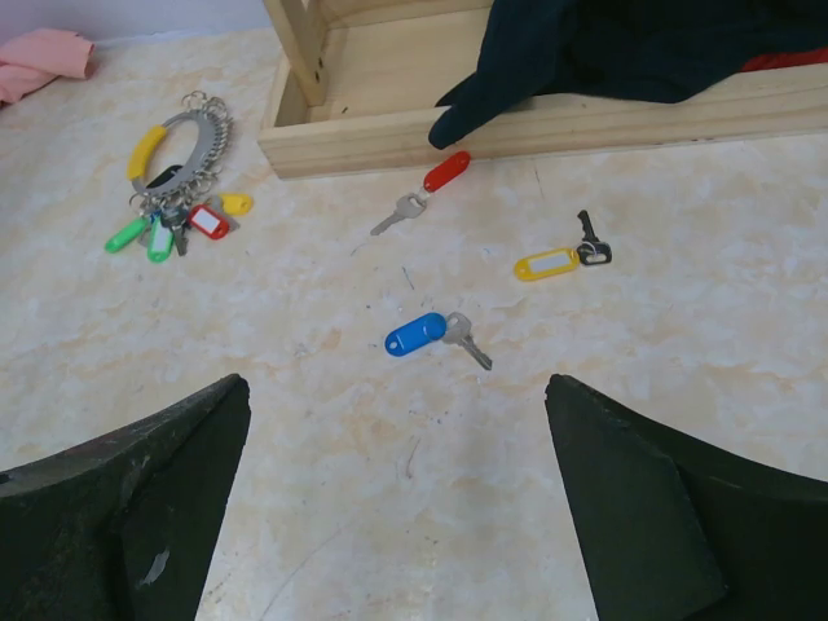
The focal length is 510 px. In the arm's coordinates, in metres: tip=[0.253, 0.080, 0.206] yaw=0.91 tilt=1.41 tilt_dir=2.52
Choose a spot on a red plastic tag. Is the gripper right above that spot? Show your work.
Red plastic tag: at (456, 164)
Where the gripper would land: (467, 503)
Offset right in the image ≈ 0.006 m, ignoring height (the point only appears left of the landing spot because of the viewpoint)
Offset up in the image ≈ 0.272 m
Image right, in the arm's axes = (cos(yaw), sin(yaw)) = (cos(0.91), sin(0.91)) = (0.614, 0.790)
Image up, in the arm's axes = (-sin(yaw), cos(yaw)) = (-0.790, 0.614)
Move = offset right × image right + offset up × image up = 0.006 × (0.614, 0.790) + 0.272 × (-0.790, 0.614) = (-0.211, 0.172) m
Goal = tip + move = (0.253, 0.080) + (-0.211, 0.172) = (0.042, 0.252) m
Distance to move = √((-0.211)² + 0.172²) = 0.272 m
Lined up (within 0.02 m)? 0.272 ≥ 0.02, so no
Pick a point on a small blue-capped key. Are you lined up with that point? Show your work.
Small blue-capped key: at (423, 330)
Where the gripper would land: (467, 503)
Offset right in the image ≈ -0.025 m
Offset up in the image ≈ 0.120 m
Image right, in the arm's axes = (cos(yaw), sin(yaw)) = (cos(0.91), sin(0.91)) = (0.614, 0.790)
Image up, in the arm's axes = (-sin(yaw), cos(yaw)) = (-0.790, 0.614)
Move = offset right × image right + offset up × image up = -0.025 × (0.614, 0.790) + 0.120 × (-0.790, 0.614) = (-0.110, 0.054) m
Goal = tip + move = (0.253, 0.080) + (-0.110, 0.054) = (0.143, 0.134) m
Distance to move = √((-0.110)² + 0.054²) = 0.123 m
Lined up (within 0.02 m)? 0.123 ≥ 0.02, so no
